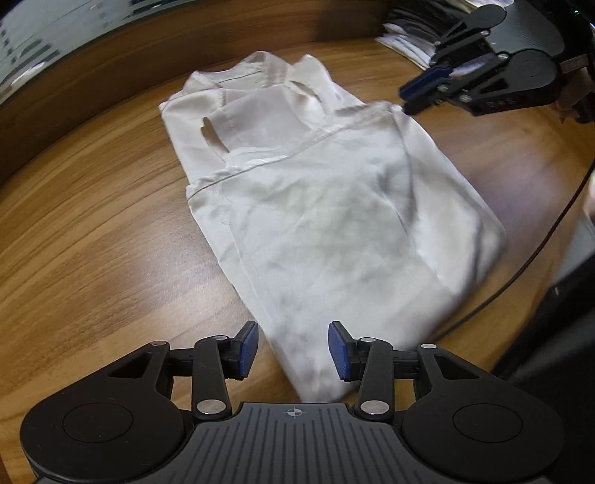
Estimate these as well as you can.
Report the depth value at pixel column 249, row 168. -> ~258 mm
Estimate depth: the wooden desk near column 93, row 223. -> ~247 mm
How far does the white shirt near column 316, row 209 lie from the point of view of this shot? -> ~238 mm
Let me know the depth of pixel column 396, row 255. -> ~226 mm
